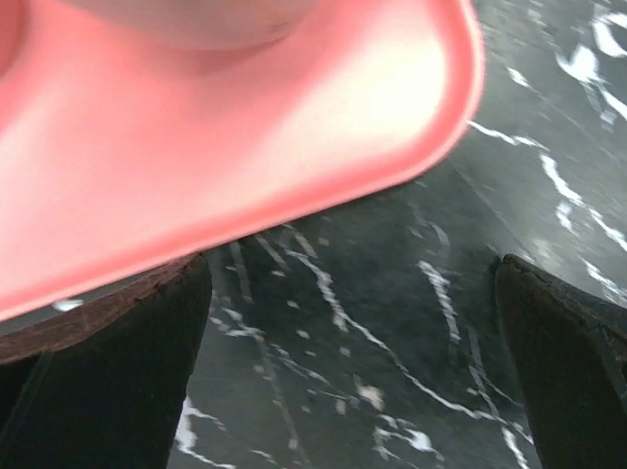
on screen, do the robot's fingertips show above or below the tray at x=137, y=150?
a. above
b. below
b

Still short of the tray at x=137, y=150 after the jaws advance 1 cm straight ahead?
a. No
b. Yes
b

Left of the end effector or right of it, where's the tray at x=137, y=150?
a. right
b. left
b

